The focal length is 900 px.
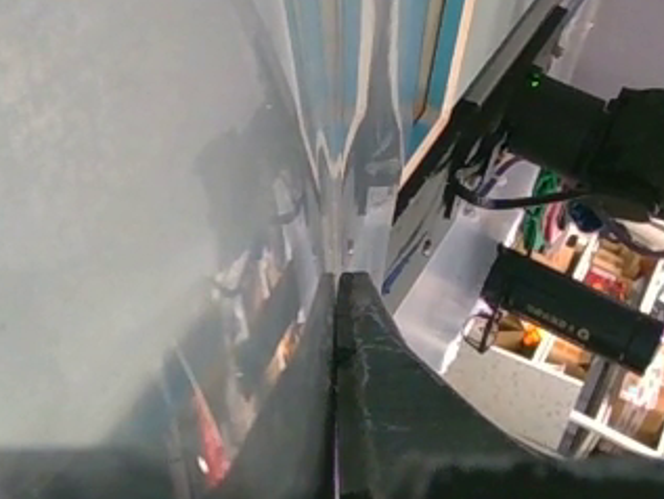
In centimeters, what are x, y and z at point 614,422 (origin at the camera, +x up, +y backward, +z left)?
(-67.9, -361.7, -112.1)

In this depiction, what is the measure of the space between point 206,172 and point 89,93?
74 mm

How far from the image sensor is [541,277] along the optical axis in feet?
3.414

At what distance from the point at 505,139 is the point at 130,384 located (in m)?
0.402

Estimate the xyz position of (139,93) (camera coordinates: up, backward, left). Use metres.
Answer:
(0.037, -0.212, 0.046)

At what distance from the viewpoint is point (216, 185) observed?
0.277 meters

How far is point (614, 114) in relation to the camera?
0.611m

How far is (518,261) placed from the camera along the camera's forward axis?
1.062m

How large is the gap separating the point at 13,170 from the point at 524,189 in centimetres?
54.6

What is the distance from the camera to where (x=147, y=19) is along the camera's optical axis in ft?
0.661

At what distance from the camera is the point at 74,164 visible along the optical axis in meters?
0.202

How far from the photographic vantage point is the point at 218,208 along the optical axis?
0.287m

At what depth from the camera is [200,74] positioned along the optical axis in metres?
0.235

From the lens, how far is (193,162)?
0.256 m

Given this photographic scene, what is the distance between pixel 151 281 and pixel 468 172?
1.152 feet

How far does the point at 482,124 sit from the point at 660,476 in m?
0.569

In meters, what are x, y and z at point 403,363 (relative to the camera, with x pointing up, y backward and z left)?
(-0.012, -0.101, -0.008)
